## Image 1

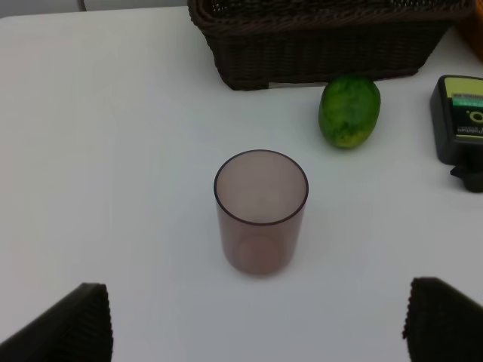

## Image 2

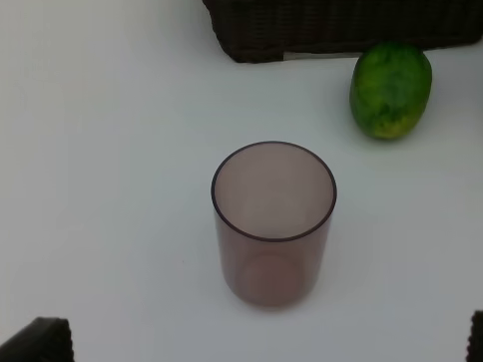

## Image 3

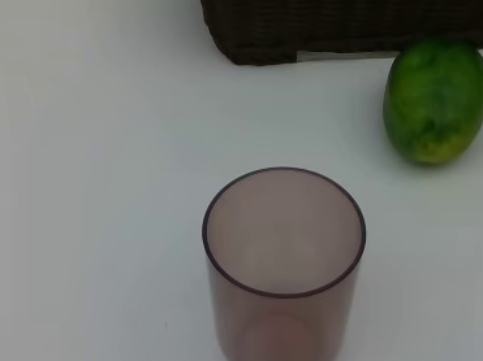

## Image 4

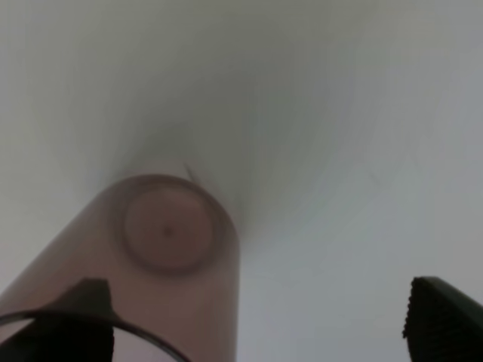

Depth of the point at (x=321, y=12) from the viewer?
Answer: 18.1 cm
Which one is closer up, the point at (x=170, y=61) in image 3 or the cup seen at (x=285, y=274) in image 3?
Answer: the cup seen at (x=285, y=274) in image 3
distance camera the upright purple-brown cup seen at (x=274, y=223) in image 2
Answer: 38.9 cm
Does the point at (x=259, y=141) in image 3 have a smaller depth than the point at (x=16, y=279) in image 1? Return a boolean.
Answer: false
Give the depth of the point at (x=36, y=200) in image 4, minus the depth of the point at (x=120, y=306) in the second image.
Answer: -18.5 cm
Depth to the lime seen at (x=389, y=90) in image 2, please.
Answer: 44.7 cm
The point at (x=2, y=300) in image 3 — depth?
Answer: 43.6 cm
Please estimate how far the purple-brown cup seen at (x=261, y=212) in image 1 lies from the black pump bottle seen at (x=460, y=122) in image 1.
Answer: 22.3 cm
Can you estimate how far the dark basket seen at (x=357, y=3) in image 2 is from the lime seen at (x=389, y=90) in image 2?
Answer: 9.4 cm
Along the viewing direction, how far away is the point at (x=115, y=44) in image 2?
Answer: 56.4 cm
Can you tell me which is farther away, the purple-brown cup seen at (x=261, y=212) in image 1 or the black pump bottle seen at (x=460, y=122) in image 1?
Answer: the black pump bottle
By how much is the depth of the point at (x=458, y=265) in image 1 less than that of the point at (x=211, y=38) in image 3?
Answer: 16.0 cm
